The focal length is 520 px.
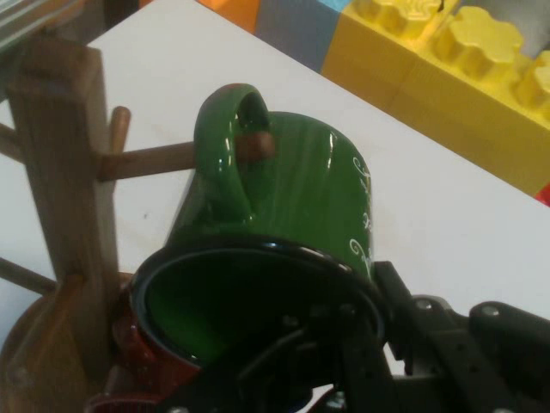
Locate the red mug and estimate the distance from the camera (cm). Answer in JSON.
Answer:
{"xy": [147, 353], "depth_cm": 27.1}

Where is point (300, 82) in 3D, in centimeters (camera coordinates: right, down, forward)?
(2.9, -14.4, 60.4)

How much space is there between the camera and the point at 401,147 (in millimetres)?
576

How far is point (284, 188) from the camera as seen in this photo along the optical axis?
0.16 meters

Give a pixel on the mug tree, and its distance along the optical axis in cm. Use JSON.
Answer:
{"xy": [64, 172], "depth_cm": 17.0}

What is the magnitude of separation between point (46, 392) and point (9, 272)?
0.463 ft

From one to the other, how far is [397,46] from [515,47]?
0.21 metres

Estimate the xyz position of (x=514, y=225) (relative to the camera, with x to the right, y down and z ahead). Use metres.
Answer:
(0.249, 0.021, 0.547)

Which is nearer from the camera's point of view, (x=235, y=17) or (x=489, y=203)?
(x=489, y=203)

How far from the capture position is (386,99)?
104.6cm

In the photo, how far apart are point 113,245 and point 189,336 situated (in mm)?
66

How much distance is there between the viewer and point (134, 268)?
438mm

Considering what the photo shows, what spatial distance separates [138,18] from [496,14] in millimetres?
732

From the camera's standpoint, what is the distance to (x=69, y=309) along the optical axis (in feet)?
0.70

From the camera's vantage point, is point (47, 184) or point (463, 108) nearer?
point (47, 184)

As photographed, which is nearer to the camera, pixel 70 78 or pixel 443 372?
pixel 443 372

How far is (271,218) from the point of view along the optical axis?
0.478 feet

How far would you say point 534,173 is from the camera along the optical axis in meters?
0.96

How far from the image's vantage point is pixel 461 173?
0.57 meters

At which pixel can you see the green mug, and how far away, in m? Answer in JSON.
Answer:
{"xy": [292, 198], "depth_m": 0.155}
